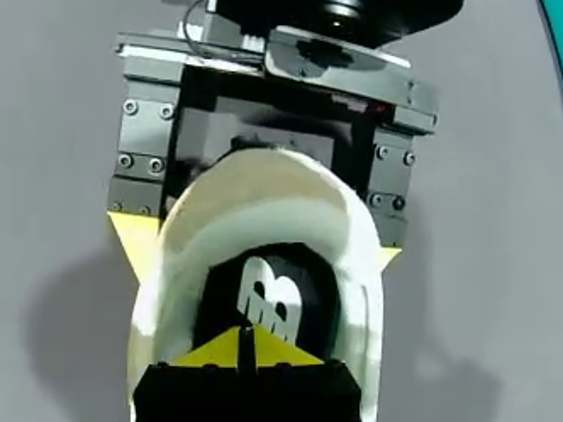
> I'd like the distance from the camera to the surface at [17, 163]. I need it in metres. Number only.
0.166
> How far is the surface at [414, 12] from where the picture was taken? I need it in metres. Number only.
0.087
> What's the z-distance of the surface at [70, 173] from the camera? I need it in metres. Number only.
0.171
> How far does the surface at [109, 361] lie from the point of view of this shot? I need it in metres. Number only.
0.172
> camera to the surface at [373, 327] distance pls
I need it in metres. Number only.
0.098
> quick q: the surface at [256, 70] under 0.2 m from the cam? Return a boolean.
True
